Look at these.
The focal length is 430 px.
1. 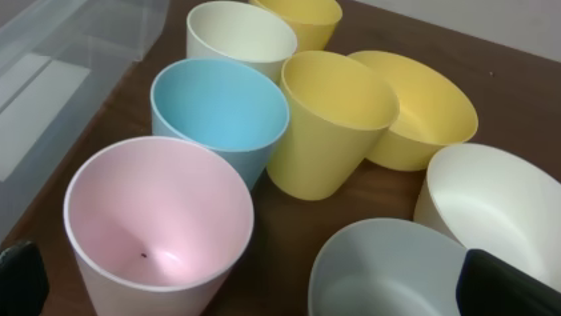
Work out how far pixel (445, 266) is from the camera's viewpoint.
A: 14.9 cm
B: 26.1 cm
B
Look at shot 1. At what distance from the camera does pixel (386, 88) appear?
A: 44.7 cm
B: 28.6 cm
B
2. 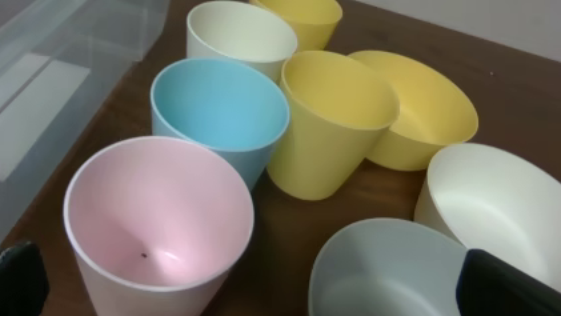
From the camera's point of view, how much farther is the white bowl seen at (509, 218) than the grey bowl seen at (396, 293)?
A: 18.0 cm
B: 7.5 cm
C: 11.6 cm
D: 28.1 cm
B
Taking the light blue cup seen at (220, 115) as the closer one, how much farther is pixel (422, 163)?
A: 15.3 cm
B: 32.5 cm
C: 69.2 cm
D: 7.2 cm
D
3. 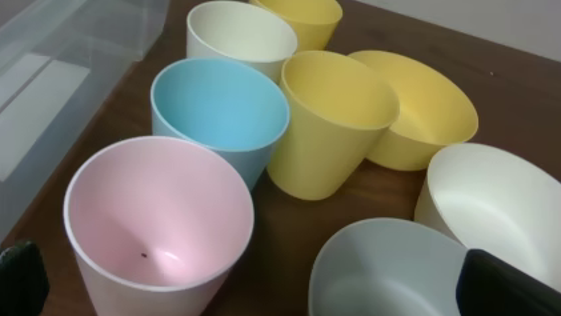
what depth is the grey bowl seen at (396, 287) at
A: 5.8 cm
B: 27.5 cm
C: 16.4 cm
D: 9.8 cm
B
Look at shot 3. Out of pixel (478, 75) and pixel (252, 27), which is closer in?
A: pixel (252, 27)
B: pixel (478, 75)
A
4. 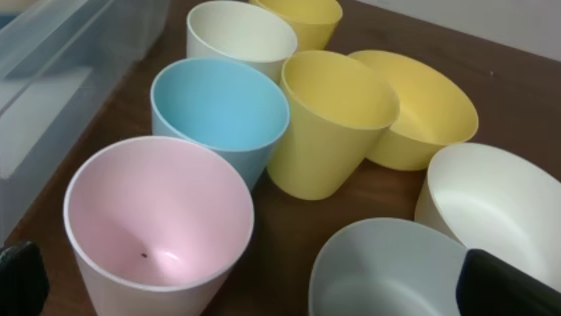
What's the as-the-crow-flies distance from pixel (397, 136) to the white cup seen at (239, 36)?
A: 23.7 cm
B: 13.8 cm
B
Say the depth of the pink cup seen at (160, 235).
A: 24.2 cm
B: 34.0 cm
A
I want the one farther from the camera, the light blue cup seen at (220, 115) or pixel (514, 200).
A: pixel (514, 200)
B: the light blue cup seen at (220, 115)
A
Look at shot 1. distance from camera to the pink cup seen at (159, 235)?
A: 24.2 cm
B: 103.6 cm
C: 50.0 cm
A
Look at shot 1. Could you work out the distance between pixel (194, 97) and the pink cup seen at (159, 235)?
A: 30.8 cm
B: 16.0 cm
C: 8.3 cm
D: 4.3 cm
C
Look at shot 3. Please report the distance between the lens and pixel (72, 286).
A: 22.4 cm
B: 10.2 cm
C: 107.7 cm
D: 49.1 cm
A
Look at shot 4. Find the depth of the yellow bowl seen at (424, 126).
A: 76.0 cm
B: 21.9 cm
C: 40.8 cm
C
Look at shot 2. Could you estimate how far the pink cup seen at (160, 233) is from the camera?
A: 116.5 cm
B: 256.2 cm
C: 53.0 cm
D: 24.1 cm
D
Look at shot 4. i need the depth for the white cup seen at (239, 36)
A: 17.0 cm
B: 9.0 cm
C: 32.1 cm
C
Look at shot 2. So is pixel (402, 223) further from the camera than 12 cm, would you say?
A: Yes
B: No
A
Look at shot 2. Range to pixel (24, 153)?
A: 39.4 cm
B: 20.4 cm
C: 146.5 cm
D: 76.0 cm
B
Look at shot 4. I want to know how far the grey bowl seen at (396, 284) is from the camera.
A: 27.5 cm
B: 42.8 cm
A
